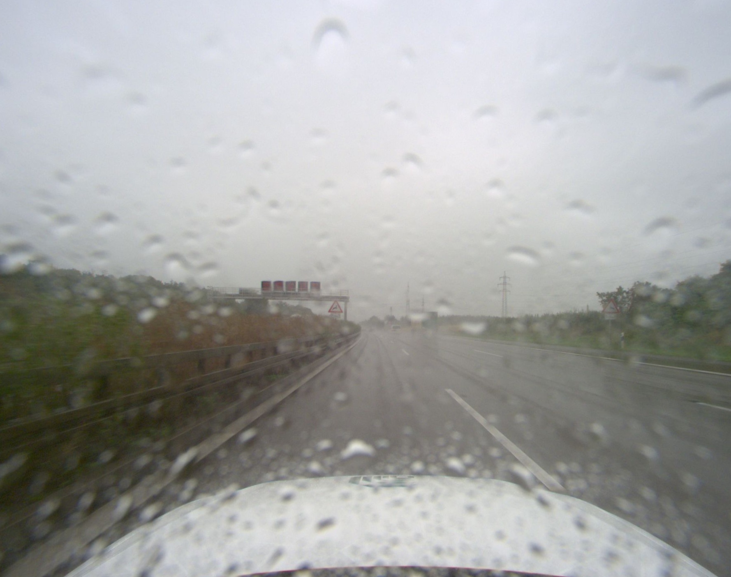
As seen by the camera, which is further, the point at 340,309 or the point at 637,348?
the point at 340,309

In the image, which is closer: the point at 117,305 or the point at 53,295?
the point at 53,295

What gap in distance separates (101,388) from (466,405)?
571 centimetres

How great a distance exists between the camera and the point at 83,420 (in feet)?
13.3

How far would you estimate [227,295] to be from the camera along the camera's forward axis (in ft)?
202

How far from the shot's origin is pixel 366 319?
30.8 m

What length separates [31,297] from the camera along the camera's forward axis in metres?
3.45

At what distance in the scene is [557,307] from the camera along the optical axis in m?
27.6

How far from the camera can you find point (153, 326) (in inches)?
275

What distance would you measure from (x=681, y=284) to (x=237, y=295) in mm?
53895

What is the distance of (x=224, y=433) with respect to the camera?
5691mm

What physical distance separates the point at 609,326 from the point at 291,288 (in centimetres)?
2523

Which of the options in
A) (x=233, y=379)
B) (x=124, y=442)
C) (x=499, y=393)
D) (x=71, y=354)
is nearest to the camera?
(x=71, y=354)

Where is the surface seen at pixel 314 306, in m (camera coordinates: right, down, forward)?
(-3.89, 1.46, 30.65)

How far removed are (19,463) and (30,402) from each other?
56 centimetres

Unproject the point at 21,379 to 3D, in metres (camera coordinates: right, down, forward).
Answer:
(-2.99, 0.79, 3.49)

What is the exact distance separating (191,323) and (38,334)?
3129mm

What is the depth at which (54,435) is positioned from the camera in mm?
3590

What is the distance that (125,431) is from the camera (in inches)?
178

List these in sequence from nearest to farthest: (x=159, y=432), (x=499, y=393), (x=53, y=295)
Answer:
(x=53, y=295) → (x=159, y=432) → (x=499, y=393)

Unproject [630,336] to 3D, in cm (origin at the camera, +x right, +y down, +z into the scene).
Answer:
(1807, 328, 2652)

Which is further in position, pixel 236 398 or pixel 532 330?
pixel 532 330

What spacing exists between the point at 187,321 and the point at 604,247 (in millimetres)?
27354
